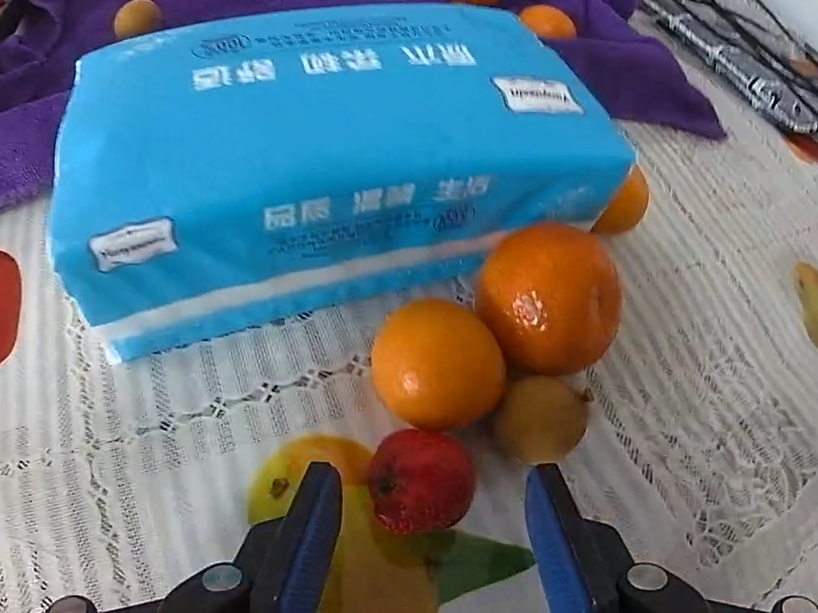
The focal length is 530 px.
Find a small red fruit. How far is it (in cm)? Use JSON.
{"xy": [420, 480], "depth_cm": 11.6}
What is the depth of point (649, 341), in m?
0.176
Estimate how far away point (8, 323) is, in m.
0.133
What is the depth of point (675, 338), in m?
0.179
